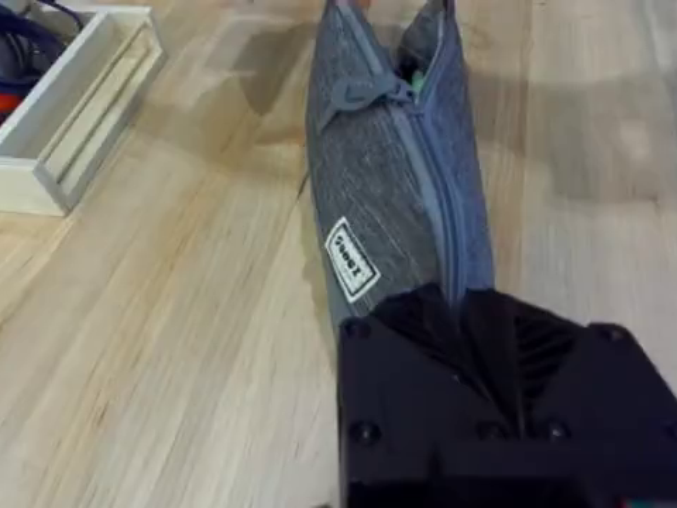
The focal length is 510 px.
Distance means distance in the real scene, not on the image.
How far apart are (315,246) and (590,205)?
16.4 cm

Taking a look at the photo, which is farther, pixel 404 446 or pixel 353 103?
pixel 353 103

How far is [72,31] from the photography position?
0.411 meters

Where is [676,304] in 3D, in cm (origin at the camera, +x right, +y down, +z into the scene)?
(17.1, 2.5, 26.4)

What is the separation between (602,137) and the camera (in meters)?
0.339

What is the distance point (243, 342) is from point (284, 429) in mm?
52

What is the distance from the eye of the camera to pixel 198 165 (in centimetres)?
35.0

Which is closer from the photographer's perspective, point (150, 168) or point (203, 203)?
point (203, 203)

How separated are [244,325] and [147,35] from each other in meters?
0.273

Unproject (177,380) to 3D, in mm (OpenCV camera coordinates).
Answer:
(-81, 63, 256)

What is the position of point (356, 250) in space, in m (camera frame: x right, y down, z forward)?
(0.008, -0.002, 0.229)

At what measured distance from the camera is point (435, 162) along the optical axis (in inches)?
8.47

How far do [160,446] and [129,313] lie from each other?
7.9 cm

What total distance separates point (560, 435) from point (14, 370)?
0.271 meters

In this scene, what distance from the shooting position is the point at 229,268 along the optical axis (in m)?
0.296

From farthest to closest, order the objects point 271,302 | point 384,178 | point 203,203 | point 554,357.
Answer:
point 203,203, point 271,302, point 384,178, point 554,357

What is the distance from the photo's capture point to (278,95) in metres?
0.390

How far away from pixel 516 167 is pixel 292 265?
0.513 feet

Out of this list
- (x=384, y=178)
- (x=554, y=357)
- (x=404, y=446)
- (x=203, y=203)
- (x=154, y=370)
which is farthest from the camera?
(x=203, y=203)

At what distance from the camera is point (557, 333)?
0.131 metres

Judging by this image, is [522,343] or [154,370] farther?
[154,370]

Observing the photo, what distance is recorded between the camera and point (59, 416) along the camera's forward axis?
248 millimetres

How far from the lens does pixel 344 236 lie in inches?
9.19
